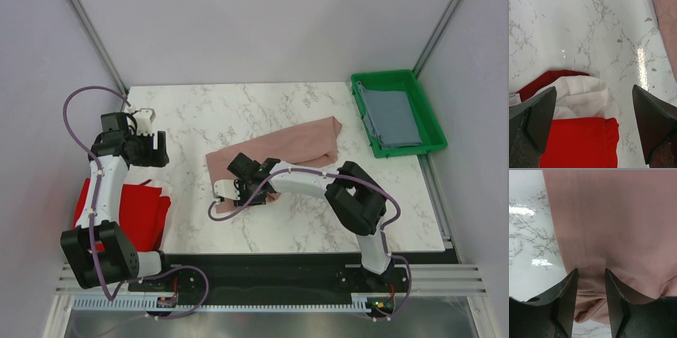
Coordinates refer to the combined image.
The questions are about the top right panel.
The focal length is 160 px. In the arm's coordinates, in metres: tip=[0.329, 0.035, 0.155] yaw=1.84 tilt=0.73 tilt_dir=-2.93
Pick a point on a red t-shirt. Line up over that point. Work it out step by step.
Red t-shirt: at (580, 143)
Where the gripper would land: (590, 69)
Gap right in the picture: about -0.016 m
Gap up in the picture: about -0.089 m
Picture right, in the arm's axes = (cos(yaw), sin(yaw)) = (cos(1.84), sin(1.84)) = (-0.266, 0.964)
Picture up, in the arm's axes = (-sin(yaw), cos(yaw)) = (-0.964, -0.266)
Move = gap right * picture right + gap up * picture up = -0.016 * (-0.266, 0.964) + (-0.089) * (-0.964, -0.266) = (0.090, 0.008) m
New position = tip + move = (0.329, 0.035) + (0.090, 0.008) = (0.419, 0.043) m
Distance to move = sqrt(0.090^2 + 0.008^2) = 0.090 m
Lined up to begin with (within 0.02 m)? 0.090 >= 0.02, so no
